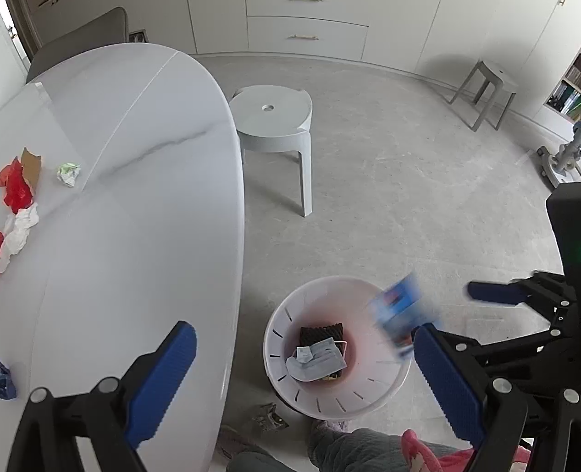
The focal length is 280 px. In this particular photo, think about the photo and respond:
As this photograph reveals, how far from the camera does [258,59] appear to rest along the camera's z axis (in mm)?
1724

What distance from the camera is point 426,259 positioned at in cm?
107.0

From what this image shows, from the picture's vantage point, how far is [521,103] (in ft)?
5.034

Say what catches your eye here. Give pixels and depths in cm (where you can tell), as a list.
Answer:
- mask [314, 357]: 60.1 cm
- dark blue wrapper [1, 378]
- table [135, 229]: 27.2 cm
- green wad [69, 174]: 28.6 cm

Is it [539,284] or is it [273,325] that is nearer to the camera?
[539,284]

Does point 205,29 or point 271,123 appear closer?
point 271,123

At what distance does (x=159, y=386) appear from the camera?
3.00 inches

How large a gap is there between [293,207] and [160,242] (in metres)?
0.918

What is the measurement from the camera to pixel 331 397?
492 millimetres

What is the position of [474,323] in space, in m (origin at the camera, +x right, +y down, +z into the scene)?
(0.755, 0.351, 0.942)

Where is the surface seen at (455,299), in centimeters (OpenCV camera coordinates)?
(67.0, 25.0, 99.0)

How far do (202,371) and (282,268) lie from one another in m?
0.831

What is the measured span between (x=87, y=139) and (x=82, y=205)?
0.453 feet

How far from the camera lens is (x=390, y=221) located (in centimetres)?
114.7

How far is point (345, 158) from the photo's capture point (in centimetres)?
129.6

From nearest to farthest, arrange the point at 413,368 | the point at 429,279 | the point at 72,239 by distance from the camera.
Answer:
1. the point at 72,239
2. the point at 413,368
3. the point at 429,279

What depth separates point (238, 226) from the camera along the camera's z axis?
275mm

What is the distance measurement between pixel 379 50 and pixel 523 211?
4.553ft
